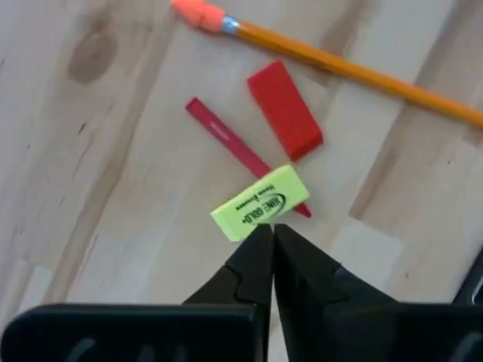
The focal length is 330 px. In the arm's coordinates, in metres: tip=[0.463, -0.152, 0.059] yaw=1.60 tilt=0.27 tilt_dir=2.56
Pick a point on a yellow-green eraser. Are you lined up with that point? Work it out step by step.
Yellow-green eraser: at (278, 192)
Going straight down, the gripper lands at: (249, 206)
Gap right in the picture ≈ 0.014 m
Gap up in the picture ≈ 0.008 m
Picture right, in the arm's axes = (cos(yaw), sin(yaw)) = (cos(1.60), sin(1.60)) = (-0.029, 1.000)
Picture up, in the arm's axes = (-sin(yaw), cos(yaw)) = (-1.000, -0.029)
Move = gap right × picture right + gap up × picture up = 0.014 × (-0.029, 1.000) + 0.008 × (-1.000, -0.029) = (-0.008, 0.014) m
New position = tip + move = (0.463, -0.152) + (-0.008, 0.014) = (0.455, -0.138) m
Distance to move = √((-0.008)² + 0.014²) = 0.016 m
Lined up (within 0.02 m)? 0.016 < 0.02, so yes
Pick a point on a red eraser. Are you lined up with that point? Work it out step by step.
Red eraser: at (271, 84)
Going straight down, the gripper lands at: (249, 206)
Gap right in the picture ≈ 0.012 m
Gap up in the picture ≈ 0.062 m
Picture right, in the arm's axes = (cos(yaw), sin(yaw)) = (cos(1.60), sin(1.60)) = (-0.029, 1.000)
Picture up, in the arm's axes = (-sin(yaw), cos(yaw)) = (-1.000, -0.029)
Move = gap right × picture right + gap up × picture up = 0.012 × (-0.029, 1.000) + 0.062 × (-1.000, -0.029) = (-0.062, 0.010) m
New position = tip + move = (0.463, -0.152) + (-0.062, 0.010) = (0.401, -0.142) m
Distance to move = √((-0.062)² + 0.010²) = 0.063 m
Lined up (within 0.02 m)? 0.063 ≥ 0.02, so no
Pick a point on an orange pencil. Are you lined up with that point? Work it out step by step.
Orange pencil: at (203, 15)
Going straight down, the gripper lands at: (249, 206)
Gap right in the picture ≈ -0.021 m
Gap up in the picture ≈ 0.093 m
Picture right, in the arm's axes = (cos(yaw), sin(yaw)) = (cos(1.60), sin(1.60)) = (-0.029, 1.000)
Picture up, in the arm's axes = (-sin(yaw), cos(yaw)) = (-1.000, -0.029)
Move = gap right × picture right + gap up × picture up = -0.021 × (-0.029, 1.000) + 0.093 × (-1.000, -0.029) = (-0.092, -0.024) m
New position = tip + move = (0.463, -0.152) + (-0.092, -0.024) = (0.371, -0.176) m
Distance to move = √((-0.092)² + (-0.024)²) = 0.095 m
Lined up (within 0.02 m)? 0.095 ≥ 0.02, so no
